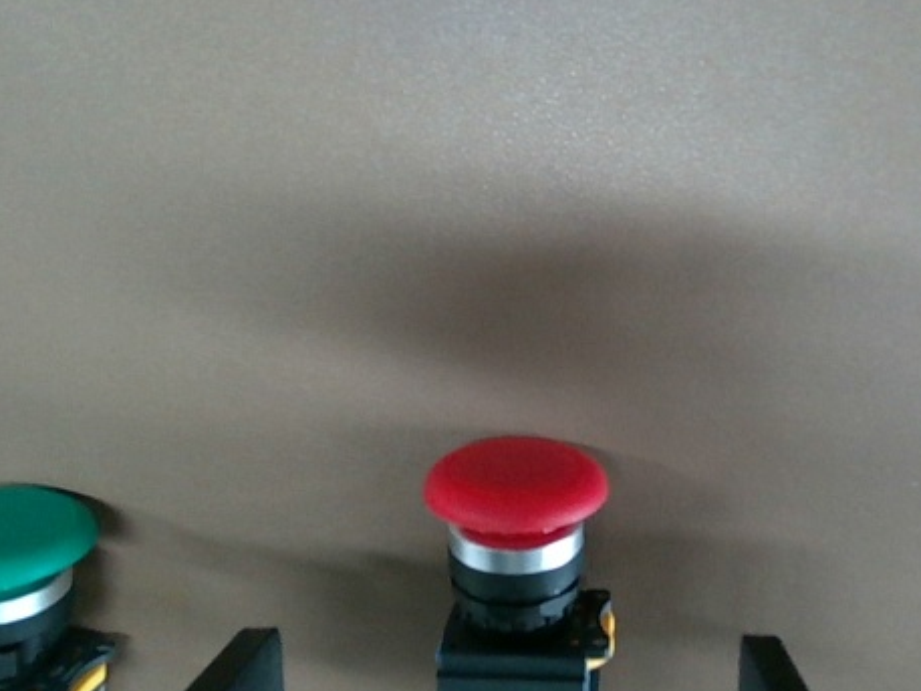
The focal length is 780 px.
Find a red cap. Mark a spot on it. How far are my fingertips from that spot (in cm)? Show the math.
Where the fingertips would meet: pixel (518, 653), depth ≈ 16.4 cm
Red cap: pixel (516, 492), depth ≈ 16.0 cm
Ahead = object depth − fingertip depth = 16.0 − 16.4 = -0.4 cm
Right of the fingertips ≈ 0.0 cm
Down from the fingertips ≈ -3.5 cm
Distance = √(ahead² + right² + down²) = √((-0.4)² + 0.0² + (-3.5)²) = 3.5 cm
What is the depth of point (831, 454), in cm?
17.9
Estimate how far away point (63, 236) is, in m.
0.176
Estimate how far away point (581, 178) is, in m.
0.167
